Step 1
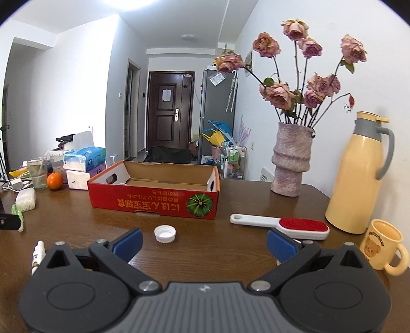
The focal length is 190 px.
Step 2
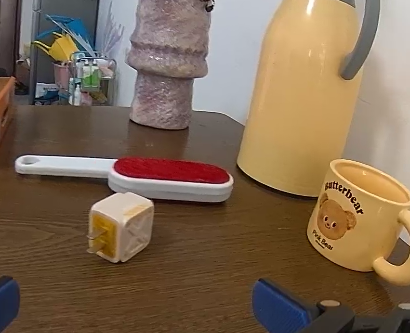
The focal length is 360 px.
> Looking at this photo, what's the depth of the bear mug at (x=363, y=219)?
0.294 m
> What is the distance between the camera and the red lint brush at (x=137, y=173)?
0.350 m
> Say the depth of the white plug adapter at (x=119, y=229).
0.245 m
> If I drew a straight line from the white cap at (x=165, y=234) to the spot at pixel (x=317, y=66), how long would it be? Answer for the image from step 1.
1.034 m
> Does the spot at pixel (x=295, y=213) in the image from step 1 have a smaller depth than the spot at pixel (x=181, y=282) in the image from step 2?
no
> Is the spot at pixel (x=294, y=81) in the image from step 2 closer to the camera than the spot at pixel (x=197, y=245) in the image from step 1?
no
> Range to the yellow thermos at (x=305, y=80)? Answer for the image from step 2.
0.397 m
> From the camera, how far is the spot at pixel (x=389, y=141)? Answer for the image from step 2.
0.488 m
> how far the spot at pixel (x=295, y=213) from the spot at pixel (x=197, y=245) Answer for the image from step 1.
0.311 m
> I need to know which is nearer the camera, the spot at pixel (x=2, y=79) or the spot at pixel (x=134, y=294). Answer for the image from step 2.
the spot at pixel (x=134, y=294)
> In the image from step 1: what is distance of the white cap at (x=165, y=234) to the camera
0.344 m
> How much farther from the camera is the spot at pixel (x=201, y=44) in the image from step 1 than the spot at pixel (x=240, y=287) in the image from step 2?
3.146 m
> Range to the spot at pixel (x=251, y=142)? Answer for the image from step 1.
1.990 m
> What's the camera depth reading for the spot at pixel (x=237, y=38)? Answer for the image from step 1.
2.713 m
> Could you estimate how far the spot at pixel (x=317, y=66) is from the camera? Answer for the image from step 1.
0.721 m
